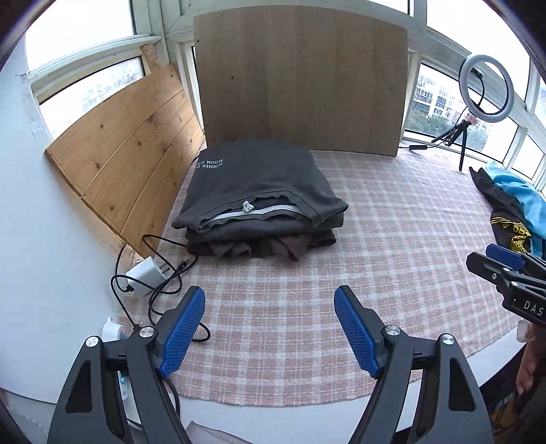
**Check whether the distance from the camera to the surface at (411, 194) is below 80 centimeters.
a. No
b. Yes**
b.

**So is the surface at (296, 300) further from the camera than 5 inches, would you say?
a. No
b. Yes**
b.

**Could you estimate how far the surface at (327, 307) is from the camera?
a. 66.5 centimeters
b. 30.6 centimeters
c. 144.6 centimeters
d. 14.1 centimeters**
b.

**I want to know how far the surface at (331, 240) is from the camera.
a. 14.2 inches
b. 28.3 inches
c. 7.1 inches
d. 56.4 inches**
a.

